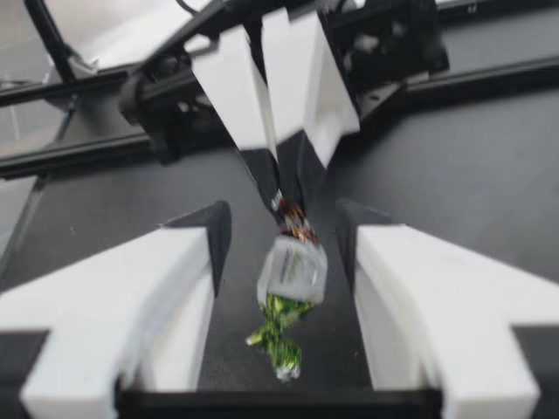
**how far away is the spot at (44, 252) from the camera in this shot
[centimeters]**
54.0 cm.

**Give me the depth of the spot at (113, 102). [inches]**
27.9 in.

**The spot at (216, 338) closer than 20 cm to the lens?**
No.

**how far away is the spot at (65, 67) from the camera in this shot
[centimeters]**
73.2 cm.

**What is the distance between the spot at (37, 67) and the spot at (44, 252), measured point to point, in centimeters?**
40.2 cm.

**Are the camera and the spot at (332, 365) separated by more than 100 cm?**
No.

